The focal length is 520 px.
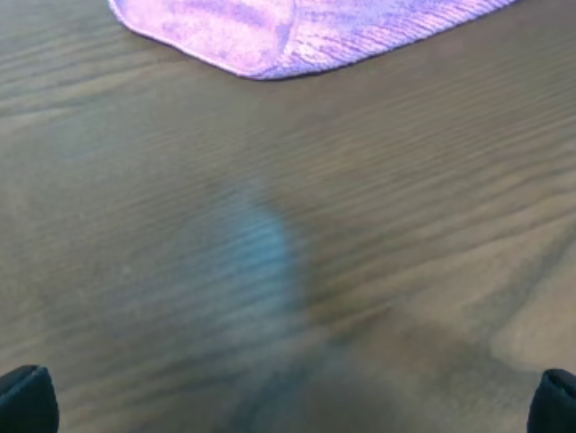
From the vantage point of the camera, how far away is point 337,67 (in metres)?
0.294

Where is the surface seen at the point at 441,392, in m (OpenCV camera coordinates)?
(0.057, 0.065, 0.192)

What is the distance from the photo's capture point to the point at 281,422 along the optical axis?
189 millimetres

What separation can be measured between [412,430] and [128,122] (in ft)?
0.672

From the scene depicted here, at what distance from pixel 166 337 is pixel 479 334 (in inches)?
4.90

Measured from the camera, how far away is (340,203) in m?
0.242

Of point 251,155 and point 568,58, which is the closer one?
point 251,155

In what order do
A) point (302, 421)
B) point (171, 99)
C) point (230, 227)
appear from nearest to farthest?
1. point (302, 421)
2. point (230, 227)
3. point (171, 99)

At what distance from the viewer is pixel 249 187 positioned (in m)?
0.249

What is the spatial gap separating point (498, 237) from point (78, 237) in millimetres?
190

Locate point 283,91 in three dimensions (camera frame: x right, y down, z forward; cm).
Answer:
(-0.3, -6.9, 28.6)

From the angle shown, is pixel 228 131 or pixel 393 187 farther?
pixel 228 131

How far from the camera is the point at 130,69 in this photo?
30.3 centimetres

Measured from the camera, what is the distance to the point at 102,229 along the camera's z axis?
9.47 inches

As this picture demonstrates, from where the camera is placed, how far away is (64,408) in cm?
19.6

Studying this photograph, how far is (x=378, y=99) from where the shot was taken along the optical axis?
10.96 inches

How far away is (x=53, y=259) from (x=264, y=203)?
98 millimetres

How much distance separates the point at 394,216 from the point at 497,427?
95mm

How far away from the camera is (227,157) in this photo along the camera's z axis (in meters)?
0.261

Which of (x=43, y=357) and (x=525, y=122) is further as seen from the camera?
(x=525, y=122)

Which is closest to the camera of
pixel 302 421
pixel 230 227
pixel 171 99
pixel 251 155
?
pixel 302 421

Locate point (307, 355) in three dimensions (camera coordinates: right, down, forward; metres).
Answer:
(0.007, 0.054, 0.203)

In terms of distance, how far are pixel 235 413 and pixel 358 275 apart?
0.074 meters
